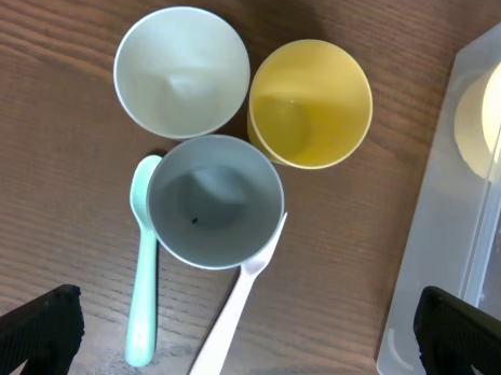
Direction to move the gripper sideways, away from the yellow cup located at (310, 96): left.
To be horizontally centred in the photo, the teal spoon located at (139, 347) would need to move right.
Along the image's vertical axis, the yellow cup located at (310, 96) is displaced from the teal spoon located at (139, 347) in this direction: up.
